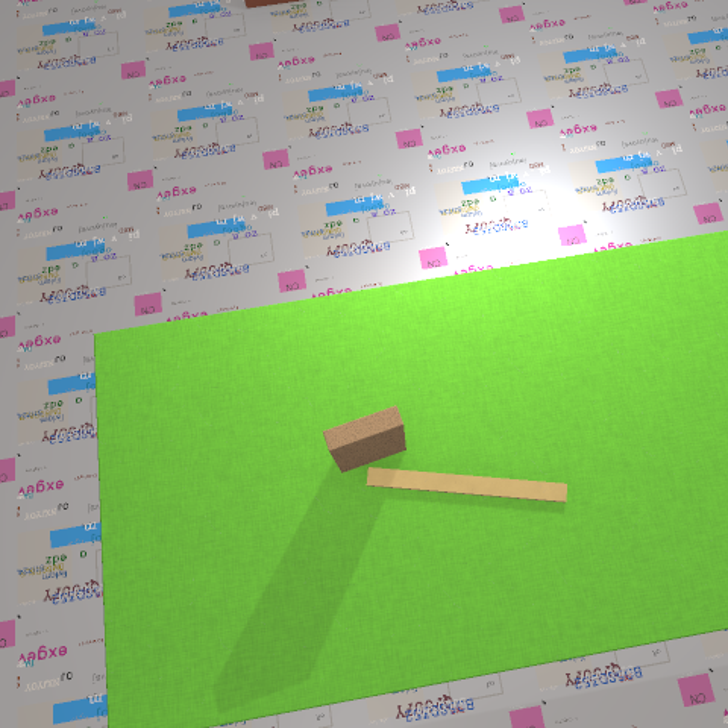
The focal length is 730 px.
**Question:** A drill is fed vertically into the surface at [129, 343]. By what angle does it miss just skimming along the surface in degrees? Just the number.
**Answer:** 90

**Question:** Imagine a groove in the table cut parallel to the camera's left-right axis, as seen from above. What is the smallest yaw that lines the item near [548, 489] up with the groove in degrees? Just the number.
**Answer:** 6

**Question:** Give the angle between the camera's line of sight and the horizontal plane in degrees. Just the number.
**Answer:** 71

